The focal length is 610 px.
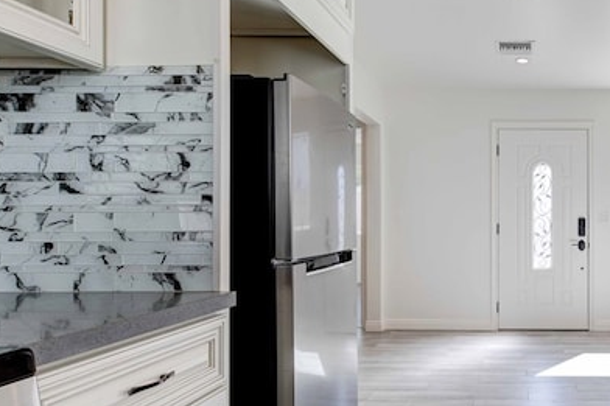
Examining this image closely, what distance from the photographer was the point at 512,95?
6.19m

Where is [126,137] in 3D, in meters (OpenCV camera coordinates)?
(-0.45, -0.16, 1.60)

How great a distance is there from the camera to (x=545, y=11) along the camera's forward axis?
3878 mm

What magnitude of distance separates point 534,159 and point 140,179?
5.33 meters

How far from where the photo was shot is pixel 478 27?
13.8ft

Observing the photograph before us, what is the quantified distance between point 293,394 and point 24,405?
3.53 feet

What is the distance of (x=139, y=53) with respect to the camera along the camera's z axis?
160 cm

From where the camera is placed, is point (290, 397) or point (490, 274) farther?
point (490, 274)

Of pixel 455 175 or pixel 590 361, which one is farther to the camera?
pixel 455 175

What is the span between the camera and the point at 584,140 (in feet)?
20.0

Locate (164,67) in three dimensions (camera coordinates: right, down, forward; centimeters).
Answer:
(-35, -34, 159)

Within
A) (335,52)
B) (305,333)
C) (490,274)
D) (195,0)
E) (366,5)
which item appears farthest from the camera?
(490,274)

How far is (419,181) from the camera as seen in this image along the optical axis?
20.4ft

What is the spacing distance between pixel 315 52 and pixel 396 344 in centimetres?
357

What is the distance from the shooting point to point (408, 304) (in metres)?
6.21

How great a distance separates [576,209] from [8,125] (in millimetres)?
5658

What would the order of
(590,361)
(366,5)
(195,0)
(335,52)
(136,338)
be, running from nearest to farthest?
(136,338) → (195,0) → (335,52) → (366,5) → (590,361)

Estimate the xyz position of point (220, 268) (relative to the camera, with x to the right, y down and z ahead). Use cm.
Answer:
(-21, 16, 154)

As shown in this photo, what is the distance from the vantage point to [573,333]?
5806 mm

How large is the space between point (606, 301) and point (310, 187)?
5181mm

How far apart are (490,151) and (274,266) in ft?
16.1

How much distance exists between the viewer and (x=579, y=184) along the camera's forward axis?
606cm

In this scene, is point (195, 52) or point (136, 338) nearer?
point (136, 338)
